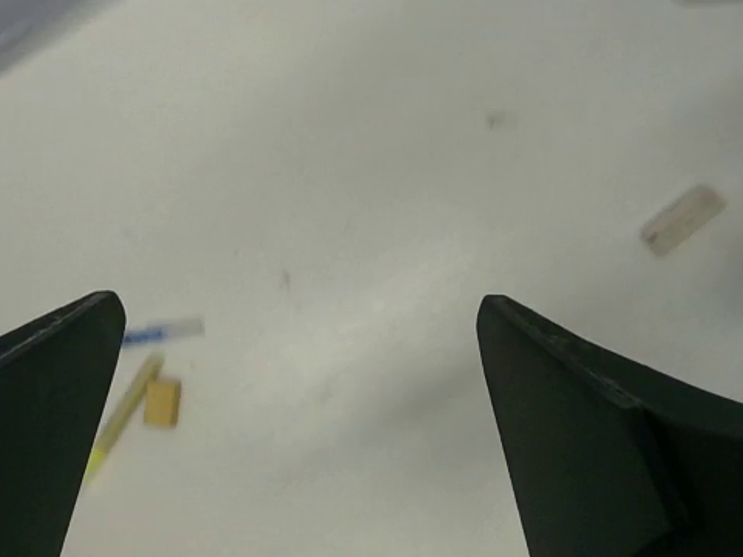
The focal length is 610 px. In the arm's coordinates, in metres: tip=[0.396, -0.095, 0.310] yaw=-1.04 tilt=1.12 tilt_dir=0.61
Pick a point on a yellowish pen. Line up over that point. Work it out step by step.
Yellowish pen: pixel (149, 371)
Spot straight below the gripper: (380, 352)
Error right in the image ≈ -0.172 m
Error up in the image ≈ -0.014 m
Image right, in the arm's axes = (cos(yaw), sin(yaw)) = (cos(-1.04), sin(-1.04)) = (0.506, -0.862)
Image up, in the arm's axes = (-sin(yaw), cos(yaw)) = (0.862, 0.506)
Move = error right · image right + error up · image up = -0.172 · (0.506, -0.862) + (-0.014) · (0.862, 0.506) = (-0.099, 0.141) m
Goal = tip + move = (0.396, -0.095) + (-0.099, 0.141) = (0.297, 0.046) m
Distance to move = √((-0.099)² + 0.141²) = 0.172 m
Lined up already (within 0.02 m)? 0.172 ≥ 0.02, so no
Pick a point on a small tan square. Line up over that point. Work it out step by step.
Small tan square: pixel (162, 401)
Spot straight below the gripper: (380, 352)
Error right in the image ≈ -0.158 m
Error up in the image ≈ -0.036 m
Image right, in the arm's axes = (cos(yaw), sin(yaw)) = (cos(-1.04), sin(-1.04)) = (0.506, -0.862)
Image up, in the arm's axes = (-sin(yaw), cos(yaw)) = (0.862, 0.506)
Move = error right · image right + error up · image up = -0.158 · (0.506, -0.862) + (-0.036) · (0.862, 0.506) = (-0.111, 0.118) m
Goal = tip + move = (0.396, -0.095) + (-0.111, 0.118) = (0.285, 0.023) m
Distance to move = √((-0.111)² + 0.118²) = 0.162 m
Lined up already (within 0.02 m)? 0.162 ≥ 0.02, so no
